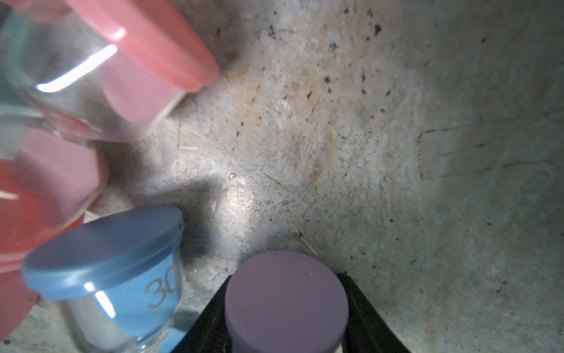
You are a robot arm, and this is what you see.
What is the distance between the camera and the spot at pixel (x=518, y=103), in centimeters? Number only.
7.4

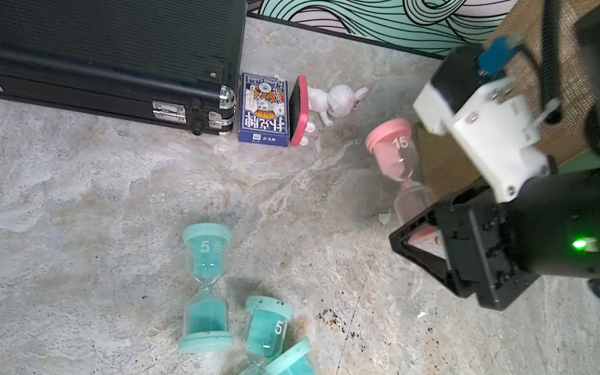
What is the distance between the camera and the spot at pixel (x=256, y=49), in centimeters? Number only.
46.9

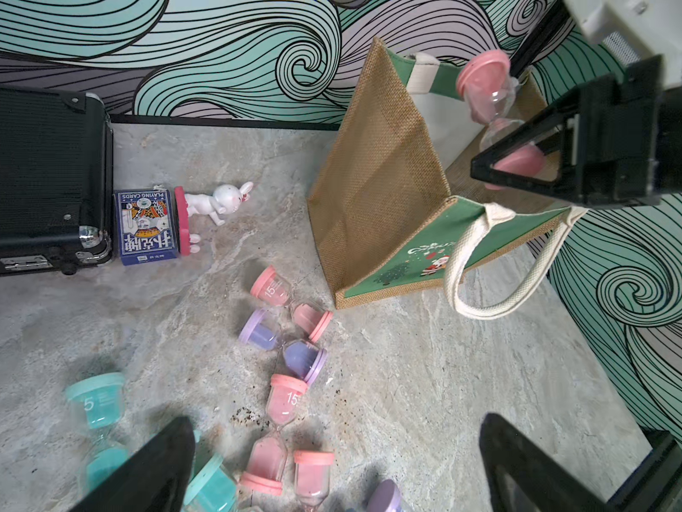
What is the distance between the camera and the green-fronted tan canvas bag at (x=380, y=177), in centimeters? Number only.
29.7

